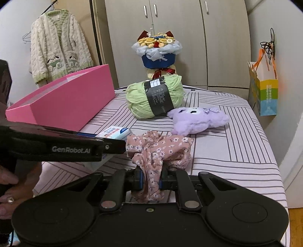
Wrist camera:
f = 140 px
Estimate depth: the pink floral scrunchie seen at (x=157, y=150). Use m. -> 0.129 metres
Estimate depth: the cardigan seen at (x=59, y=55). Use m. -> 0.805 metres
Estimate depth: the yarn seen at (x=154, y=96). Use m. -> 0.259 metres
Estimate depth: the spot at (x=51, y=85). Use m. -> 0.379 metres
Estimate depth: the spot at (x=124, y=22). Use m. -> 0.802 metres
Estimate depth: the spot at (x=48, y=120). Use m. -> 0.204 metres
